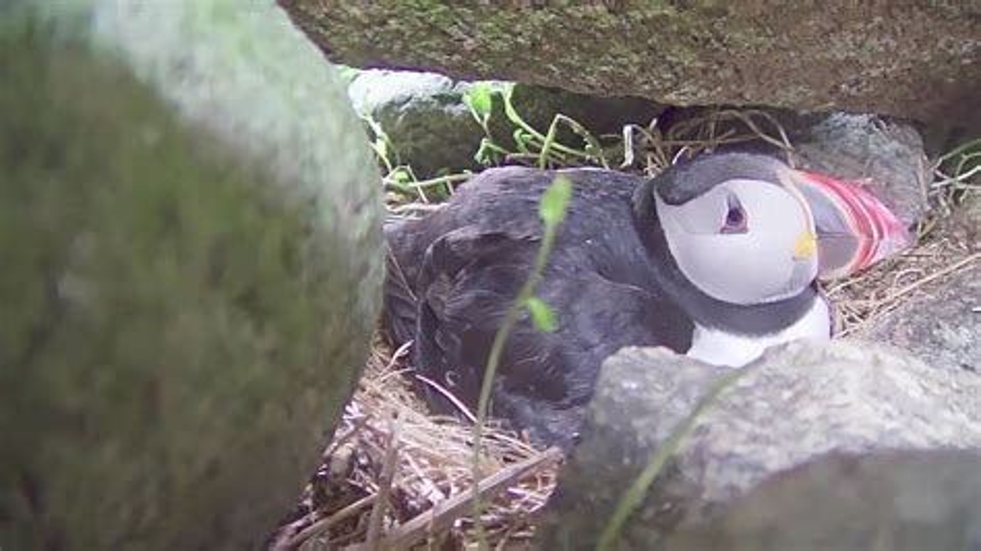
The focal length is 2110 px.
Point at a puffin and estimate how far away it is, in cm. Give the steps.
Position in the image: (619, 274)
Endpoints: (383, 324), (897, 220)
Span in pixels = sqrt((897 - 383)^2 + (324 - 220)^2) = 524 px
Actual span ≈ 23.0 cm
Distance from the camera = focal length * actual span / span in pixels = 2110 * 23.0 / 524 = 92.6 cm
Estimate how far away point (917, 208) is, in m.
1.060
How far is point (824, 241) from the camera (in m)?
0.938
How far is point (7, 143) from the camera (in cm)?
59.8
